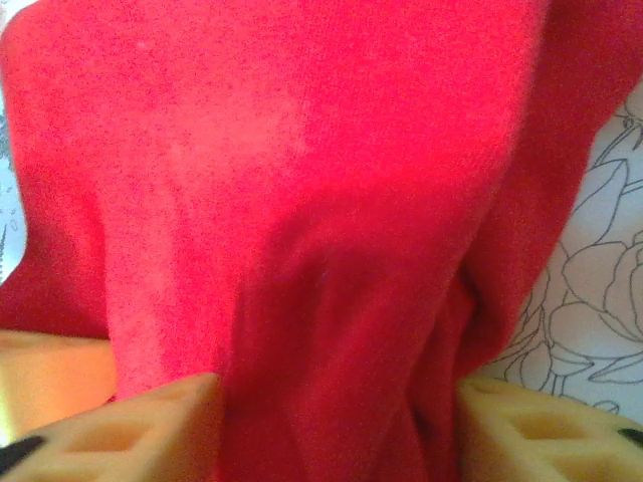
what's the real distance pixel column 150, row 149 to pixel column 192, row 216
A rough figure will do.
~1 in.
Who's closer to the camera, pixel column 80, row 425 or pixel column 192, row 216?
Pixel column 80, row 425.
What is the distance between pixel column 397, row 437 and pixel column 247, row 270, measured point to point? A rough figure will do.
~2 in.
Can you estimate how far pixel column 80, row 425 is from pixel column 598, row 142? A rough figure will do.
~5 in.
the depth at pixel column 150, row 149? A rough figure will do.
~5 in.
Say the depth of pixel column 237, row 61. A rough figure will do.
~4 in.
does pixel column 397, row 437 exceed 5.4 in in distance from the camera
No.
